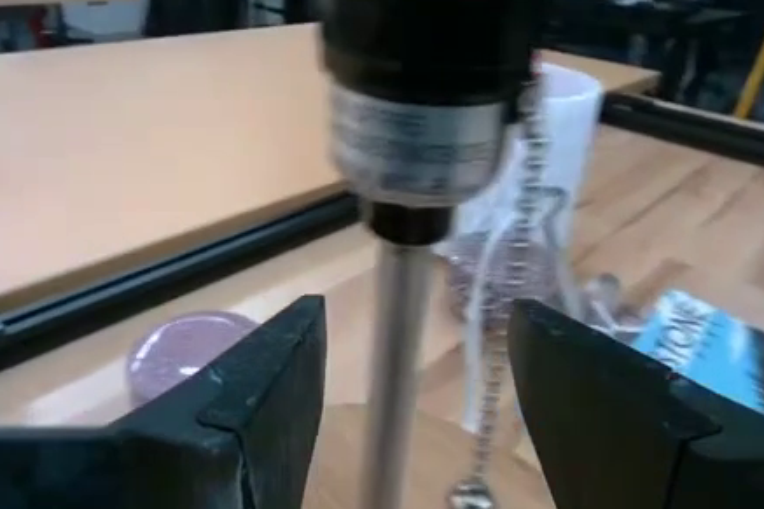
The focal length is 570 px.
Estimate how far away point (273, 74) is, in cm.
82.6
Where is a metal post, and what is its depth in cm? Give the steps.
Position in the image: (399, 361)
Opposite edges: (369, 387), (415, 391)
Span in the image = √((415 - 369)² + (391 - 387)²) = 46 px
Actual span ≈ 1.0 cm
Depth = focal length · actual span / span in the image = 570 · 1.0 / 46 = 12.4 cm
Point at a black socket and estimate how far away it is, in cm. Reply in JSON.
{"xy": [437, 34], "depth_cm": 7.8}
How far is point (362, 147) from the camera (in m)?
0.09
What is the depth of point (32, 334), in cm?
28.5
